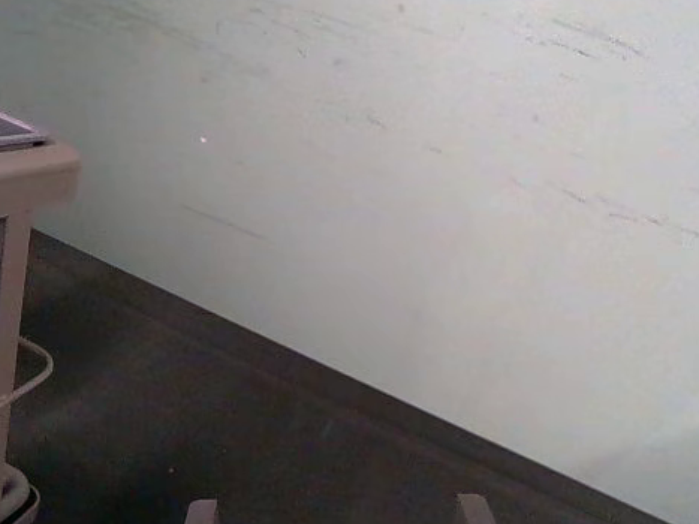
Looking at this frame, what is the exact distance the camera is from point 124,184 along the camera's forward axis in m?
0.75

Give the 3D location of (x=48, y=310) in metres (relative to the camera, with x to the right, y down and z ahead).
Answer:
(-0.197, 0.031, 0.368)

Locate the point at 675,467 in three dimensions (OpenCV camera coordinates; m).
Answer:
(0.372, 0.237, 0.691)

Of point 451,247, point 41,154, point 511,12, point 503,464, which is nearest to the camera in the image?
point 41,154

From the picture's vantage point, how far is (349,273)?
2.345ft

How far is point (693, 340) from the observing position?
0.64 m

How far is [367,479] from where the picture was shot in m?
0.34

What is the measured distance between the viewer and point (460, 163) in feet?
2.12

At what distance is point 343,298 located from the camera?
0.73 metres

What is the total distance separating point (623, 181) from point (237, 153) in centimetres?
41.6

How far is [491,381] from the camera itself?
0.71 meters

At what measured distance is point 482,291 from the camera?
2.239 ft

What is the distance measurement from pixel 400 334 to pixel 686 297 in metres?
0.30

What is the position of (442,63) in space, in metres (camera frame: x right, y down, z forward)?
(0.093, -0.200, 0.620)

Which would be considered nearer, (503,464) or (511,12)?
(503,464)

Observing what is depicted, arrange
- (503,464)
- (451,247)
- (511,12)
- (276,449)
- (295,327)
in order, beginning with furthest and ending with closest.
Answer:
(295,327) > (451,247) > (511,12) > (503,464) > (276,449)

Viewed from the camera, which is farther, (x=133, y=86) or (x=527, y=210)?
(x=133, y=86)

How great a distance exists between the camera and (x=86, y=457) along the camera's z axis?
282 millimetres

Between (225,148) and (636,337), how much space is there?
507 millimetres

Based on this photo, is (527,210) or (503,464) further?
(527,210)

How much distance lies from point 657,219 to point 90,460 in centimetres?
56.5

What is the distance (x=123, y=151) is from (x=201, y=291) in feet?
0.67

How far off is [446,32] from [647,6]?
175 mm
